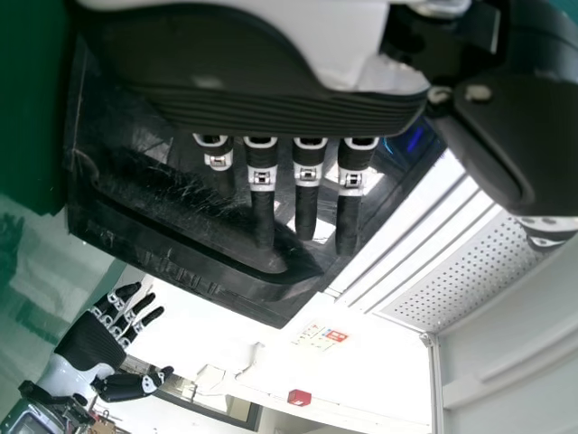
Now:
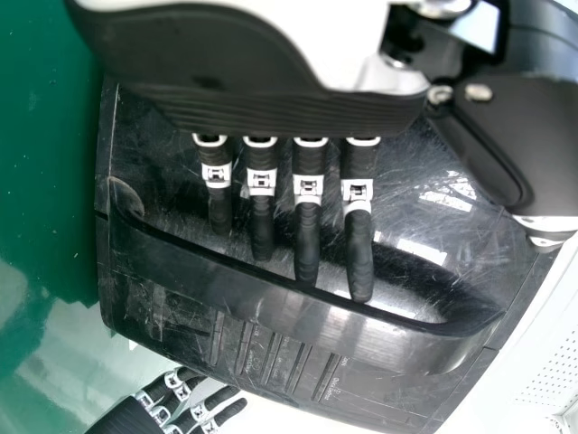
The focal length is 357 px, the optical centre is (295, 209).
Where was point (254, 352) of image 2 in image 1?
[169, 260]
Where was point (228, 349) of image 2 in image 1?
[153, 257]
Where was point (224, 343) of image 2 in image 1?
[150, 253]
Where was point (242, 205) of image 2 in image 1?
[164, 181]
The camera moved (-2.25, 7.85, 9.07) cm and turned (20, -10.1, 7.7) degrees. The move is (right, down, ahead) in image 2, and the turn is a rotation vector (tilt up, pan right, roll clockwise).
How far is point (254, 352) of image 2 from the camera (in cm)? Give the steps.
Match in image 1: (169, 260)
Lens distortion: too large to triangulate
Depth ≈ 18.7 cm
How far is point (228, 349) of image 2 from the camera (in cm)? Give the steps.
Match in image 1: (153, 257)
Lens distortion: too large to triangulate
Depth ≈ 19.0 cm
